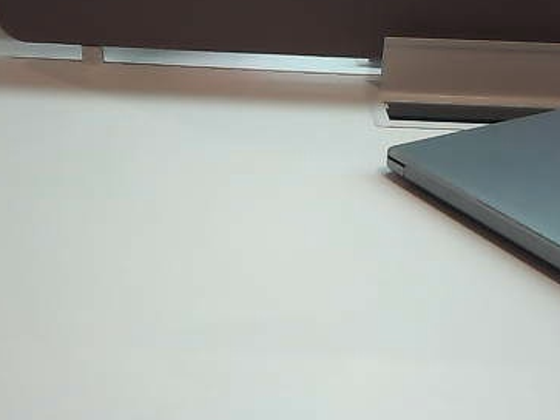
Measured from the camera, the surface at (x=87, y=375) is 0.342 metres away.
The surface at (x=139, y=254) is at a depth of 0.443 metres.
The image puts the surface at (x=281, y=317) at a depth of 0.391 metres.
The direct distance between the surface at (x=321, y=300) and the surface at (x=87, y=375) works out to 0.138 metres.
